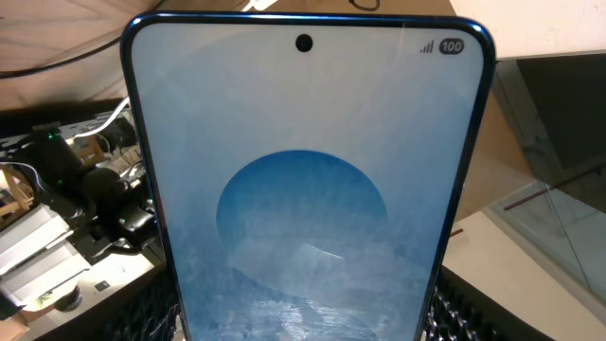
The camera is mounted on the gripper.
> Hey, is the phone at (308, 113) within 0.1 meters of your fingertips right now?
yes
